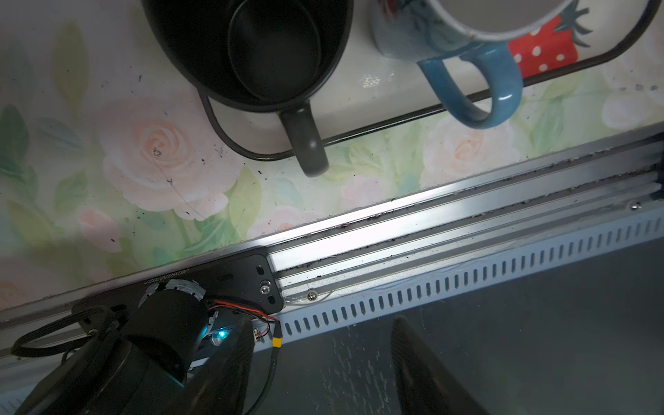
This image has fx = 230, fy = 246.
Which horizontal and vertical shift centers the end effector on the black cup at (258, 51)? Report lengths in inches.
Shift it 1.8 in left and 4.0 in up.

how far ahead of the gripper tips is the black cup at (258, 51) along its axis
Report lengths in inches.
Estimated 5.7 in.

